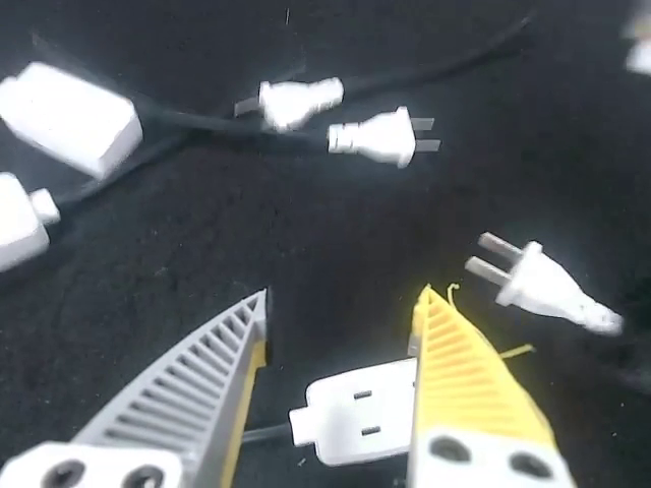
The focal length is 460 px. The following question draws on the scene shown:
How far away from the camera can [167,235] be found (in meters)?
0.189

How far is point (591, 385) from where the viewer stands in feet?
0.616

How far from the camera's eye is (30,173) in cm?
19.0

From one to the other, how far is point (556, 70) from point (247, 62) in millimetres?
171

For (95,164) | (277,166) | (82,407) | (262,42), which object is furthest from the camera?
(262,42)

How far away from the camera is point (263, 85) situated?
214 millimetres

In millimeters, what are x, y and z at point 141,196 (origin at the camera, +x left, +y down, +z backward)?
(72, -17, -194)

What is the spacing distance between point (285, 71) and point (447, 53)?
91 mm

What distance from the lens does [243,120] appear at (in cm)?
21.5

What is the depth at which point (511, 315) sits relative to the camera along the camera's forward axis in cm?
19.6

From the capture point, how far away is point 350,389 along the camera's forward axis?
0.524 feet

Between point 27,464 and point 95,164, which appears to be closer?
point 27,464

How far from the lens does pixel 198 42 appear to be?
23.3 cm

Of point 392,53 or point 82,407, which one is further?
point 392,53

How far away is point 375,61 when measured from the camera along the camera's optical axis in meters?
0.244

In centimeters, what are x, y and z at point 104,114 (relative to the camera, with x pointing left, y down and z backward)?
(8.4, -4.9, -18.6)

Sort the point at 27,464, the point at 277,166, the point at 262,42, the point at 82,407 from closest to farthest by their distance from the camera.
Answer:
the point at 27,464 → the point at 82,407 → the point at 277,166 → the point at 262,42

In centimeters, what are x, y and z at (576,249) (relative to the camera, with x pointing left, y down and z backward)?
(-12.0, 0.6, -21.3)

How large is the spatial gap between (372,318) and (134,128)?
126 mm

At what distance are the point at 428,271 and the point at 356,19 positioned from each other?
0.147m

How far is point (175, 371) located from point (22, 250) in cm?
11.1

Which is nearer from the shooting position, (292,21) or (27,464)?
(27,464)

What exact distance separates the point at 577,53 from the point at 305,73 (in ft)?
0.528
